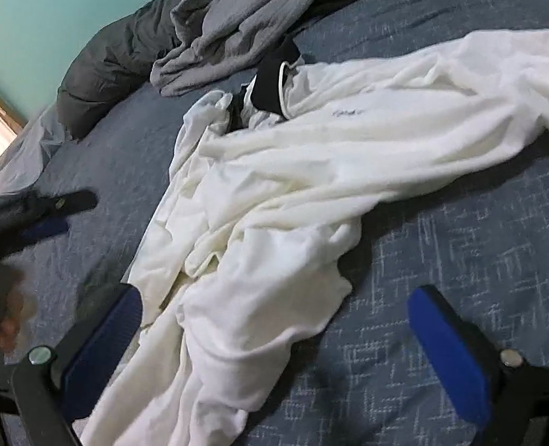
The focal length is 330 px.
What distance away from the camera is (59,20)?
0.942m

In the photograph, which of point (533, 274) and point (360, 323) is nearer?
point (533, 274)

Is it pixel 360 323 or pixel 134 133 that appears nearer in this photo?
pixel 360 323

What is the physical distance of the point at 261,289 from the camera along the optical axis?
161 mm

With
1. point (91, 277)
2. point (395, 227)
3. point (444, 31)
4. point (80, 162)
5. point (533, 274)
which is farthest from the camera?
point (80, 162)

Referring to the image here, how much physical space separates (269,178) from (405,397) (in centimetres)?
15.6

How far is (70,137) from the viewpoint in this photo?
43.48 inches

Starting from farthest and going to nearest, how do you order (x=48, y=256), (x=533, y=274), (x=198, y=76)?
(x=198, y=76)
(x=48, y=256)
(x=533, y=274)

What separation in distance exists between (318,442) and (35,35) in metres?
1.712

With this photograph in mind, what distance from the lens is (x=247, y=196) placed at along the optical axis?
211 mm

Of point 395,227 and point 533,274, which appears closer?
point 533,274

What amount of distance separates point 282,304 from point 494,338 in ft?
0.356

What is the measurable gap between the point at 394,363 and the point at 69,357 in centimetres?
13.9

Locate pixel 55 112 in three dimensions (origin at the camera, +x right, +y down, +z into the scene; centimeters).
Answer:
(-100.4, -47.7, 118.0)

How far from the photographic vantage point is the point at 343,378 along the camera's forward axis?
153 millimetres

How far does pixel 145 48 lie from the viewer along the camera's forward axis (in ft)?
2.540

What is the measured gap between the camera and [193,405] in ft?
0.536

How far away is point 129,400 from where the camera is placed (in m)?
0.191

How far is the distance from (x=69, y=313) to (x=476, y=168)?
1.396 feet

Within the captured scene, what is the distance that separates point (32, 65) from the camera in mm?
1173

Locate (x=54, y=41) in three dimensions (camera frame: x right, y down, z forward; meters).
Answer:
(-0.996, -0.780, 1.039)

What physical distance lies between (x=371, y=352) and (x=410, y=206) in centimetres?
9.2

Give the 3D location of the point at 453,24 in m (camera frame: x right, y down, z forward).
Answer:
(0.203, -0.218, 0.275)
